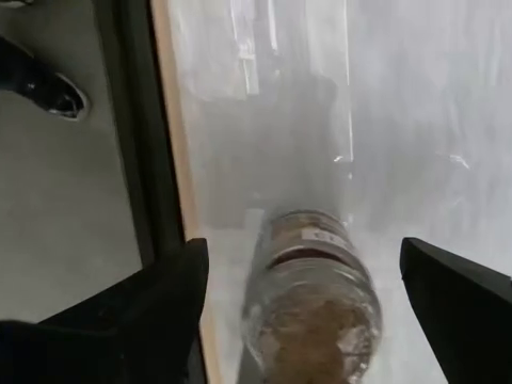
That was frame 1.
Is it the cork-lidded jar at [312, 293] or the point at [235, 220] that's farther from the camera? point at [235, 220]
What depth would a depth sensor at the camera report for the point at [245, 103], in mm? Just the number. 133
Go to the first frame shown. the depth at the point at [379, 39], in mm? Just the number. 124
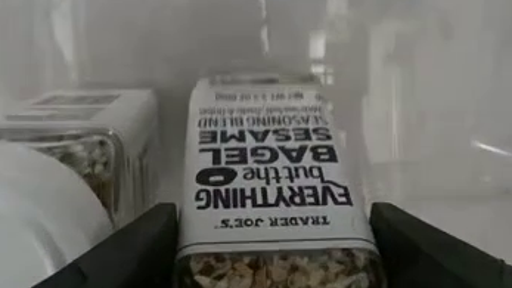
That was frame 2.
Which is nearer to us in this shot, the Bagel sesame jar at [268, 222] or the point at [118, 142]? Bagel sesame jar at [268, 222]
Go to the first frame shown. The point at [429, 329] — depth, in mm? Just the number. 87
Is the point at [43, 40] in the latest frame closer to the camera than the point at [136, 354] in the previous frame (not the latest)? no
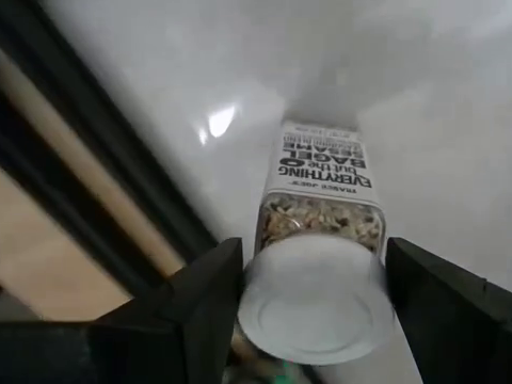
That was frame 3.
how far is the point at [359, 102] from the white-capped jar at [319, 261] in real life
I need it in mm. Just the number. 111
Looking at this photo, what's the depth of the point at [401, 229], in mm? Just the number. 207
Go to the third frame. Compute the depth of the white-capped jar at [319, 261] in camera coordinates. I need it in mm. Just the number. 88
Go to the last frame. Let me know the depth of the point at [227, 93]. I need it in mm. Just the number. 181
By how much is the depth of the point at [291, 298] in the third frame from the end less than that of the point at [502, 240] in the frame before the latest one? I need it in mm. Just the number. 125
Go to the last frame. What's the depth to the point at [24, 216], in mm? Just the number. 247
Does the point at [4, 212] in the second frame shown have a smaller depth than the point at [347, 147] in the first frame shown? yes
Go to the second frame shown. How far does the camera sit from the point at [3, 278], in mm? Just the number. 83
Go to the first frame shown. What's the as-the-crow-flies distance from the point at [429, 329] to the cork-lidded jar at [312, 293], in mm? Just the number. 32
